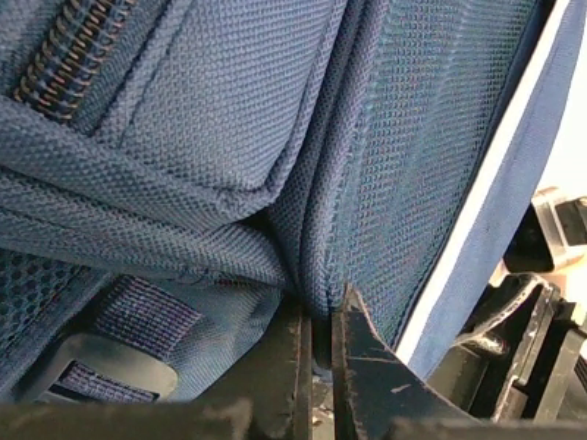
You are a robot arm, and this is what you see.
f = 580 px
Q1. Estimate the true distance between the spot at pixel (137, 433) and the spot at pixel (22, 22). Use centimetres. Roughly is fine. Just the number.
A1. 7

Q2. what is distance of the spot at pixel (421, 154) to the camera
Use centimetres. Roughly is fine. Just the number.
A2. 15

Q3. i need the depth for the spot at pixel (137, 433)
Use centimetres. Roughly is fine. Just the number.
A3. 3

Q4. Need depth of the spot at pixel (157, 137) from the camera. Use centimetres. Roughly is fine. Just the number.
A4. 10

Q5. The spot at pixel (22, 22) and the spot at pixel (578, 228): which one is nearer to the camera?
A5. spot at pixel (22, 22)

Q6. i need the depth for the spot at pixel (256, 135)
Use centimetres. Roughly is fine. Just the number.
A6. 11

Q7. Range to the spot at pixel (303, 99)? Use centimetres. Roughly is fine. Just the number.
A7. 12

